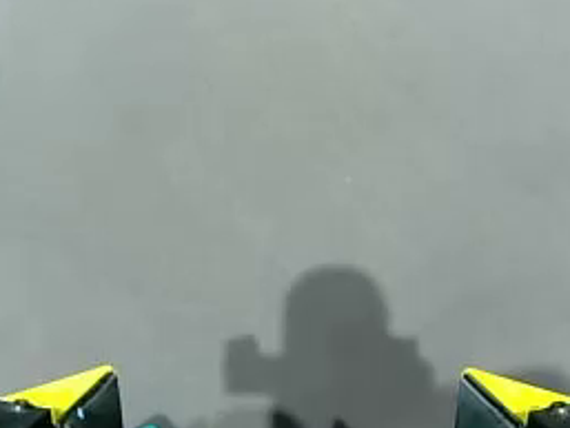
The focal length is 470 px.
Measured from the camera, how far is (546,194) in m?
0.334

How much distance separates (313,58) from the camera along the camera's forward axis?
14.61 inches

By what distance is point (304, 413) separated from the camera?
0.978ft

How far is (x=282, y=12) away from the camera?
385 mm

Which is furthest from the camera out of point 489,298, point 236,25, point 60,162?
point 236,25

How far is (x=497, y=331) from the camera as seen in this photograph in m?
0.308

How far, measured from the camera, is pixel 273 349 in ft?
1.020

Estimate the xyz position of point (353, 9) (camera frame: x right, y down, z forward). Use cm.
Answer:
(5.9, -18.0, 38.4)

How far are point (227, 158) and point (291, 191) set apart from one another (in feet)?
0.181

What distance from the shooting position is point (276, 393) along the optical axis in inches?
11.91

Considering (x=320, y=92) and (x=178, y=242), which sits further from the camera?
(x=320, y=92)

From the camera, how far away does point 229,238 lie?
33.3 cm

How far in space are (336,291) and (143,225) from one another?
0.148 metres

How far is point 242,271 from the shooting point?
12.84 inches

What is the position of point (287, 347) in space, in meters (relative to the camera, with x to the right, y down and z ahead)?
(0.001, 0.090, 0.311)

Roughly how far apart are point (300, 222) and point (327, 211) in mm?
21

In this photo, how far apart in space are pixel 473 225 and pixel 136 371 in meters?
0.267

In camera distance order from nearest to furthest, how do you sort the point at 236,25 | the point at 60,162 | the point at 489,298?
the point at 489,298, the point at 60,162, the point at 236,25

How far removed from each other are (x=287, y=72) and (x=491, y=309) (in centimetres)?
24.2

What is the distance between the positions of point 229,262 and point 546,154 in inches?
10.56

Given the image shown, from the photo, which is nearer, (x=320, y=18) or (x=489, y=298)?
(x=489, y=298)

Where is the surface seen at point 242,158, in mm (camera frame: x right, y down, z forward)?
(-32, -41, 349)
